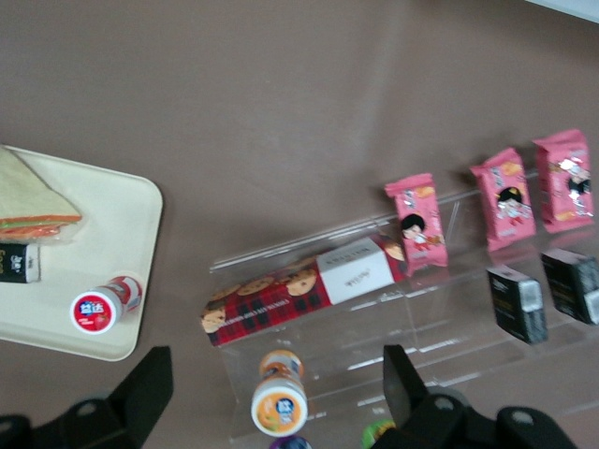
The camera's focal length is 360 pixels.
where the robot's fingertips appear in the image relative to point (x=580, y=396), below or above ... above
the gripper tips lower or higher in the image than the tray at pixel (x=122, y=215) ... lower
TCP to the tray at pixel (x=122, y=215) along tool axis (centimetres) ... 34.6
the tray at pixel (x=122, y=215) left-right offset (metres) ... 0.243 left
